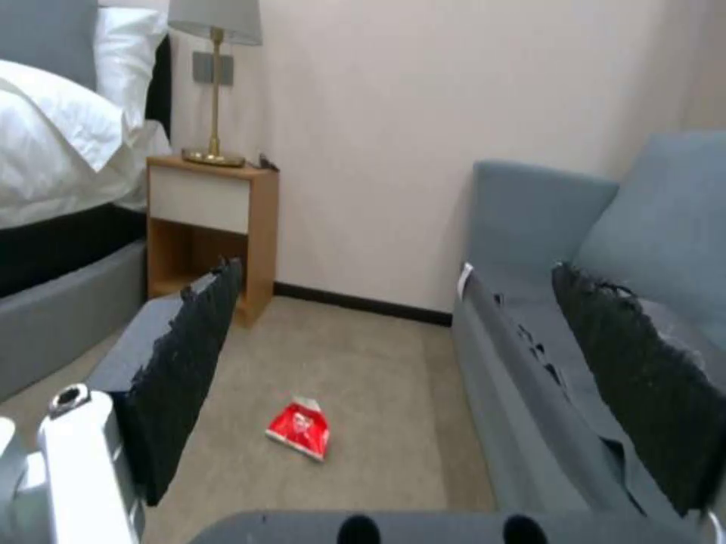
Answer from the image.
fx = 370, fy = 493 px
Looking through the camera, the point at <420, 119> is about 1.52 metres away.
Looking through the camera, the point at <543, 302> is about 0.99 metres away.
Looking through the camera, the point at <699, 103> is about 1.36 metres away.
